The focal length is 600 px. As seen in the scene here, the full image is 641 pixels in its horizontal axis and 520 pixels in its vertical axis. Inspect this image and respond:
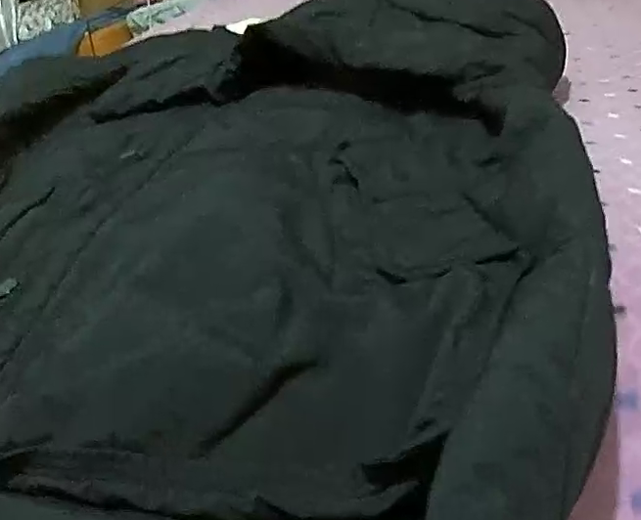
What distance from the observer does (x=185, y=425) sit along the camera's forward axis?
0.729 ft

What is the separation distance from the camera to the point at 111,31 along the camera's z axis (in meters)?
2.196

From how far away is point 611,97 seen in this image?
60.4cm

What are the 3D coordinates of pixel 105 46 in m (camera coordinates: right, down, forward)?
(-0.877, -0.865, 2.198)

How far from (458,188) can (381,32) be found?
0.866 feet

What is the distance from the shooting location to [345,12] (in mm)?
605

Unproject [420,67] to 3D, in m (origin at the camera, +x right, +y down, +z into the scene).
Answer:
(0.079, -0.171, 0.514)

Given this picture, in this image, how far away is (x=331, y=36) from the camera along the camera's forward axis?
0.561m

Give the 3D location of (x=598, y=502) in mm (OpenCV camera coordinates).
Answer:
(108, 94, 206)

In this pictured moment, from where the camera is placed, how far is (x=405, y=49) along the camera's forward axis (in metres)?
0.540

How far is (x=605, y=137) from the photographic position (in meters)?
0.506

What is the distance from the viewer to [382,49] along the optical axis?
541 millimetres

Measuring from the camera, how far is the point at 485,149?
41.6 cm
